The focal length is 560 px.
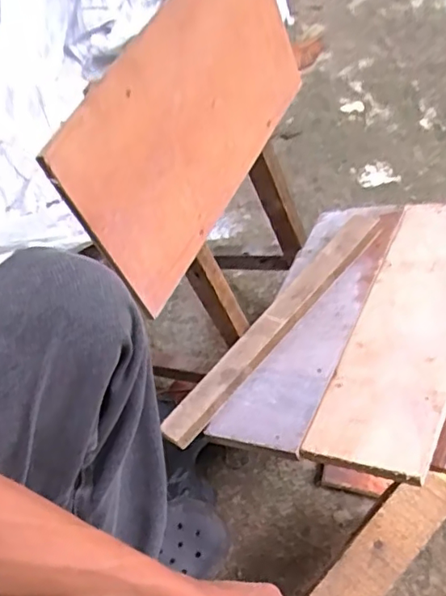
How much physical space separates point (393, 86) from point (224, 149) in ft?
2.49

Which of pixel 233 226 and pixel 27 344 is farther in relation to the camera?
pixel 233 226

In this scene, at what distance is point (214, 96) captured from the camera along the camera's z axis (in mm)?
584

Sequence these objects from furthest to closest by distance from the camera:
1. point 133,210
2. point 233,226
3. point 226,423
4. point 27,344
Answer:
point 233,226
point 226,423
point 133,210
point 27,344

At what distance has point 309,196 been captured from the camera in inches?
41.98

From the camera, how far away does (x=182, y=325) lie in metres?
0.87

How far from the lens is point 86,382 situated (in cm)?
35.5

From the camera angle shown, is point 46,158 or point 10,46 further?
point 10,46

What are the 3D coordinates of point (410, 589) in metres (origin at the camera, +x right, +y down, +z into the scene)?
(0.235, 0.366, 0.683)

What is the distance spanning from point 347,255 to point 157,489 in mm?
357

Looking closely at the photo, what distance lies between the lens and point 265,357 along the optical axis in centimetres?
63.8

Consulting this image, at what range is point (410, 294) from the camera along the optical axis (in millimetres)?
645

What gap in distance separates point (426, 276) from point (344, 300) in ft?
0.28

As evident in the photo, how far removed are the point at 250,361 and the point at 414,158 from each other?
0.66 m

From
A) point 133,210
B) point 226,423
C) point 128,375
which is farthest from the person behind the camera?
point 226,423

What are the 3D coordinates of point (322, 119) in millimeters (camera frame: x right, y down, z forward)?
(174, -314, 1166)

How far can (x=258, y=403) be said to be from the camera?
1.976ft

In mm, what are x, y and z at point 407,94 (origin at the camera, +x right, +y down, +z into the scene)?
(341, -370, 1236)

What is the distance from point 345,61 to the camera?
50.20 inches

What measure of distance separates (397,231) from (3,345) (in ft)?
1.70

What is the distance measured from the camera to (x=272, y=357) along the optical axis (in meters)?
0.64

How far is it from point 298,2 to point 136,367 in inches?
47.52
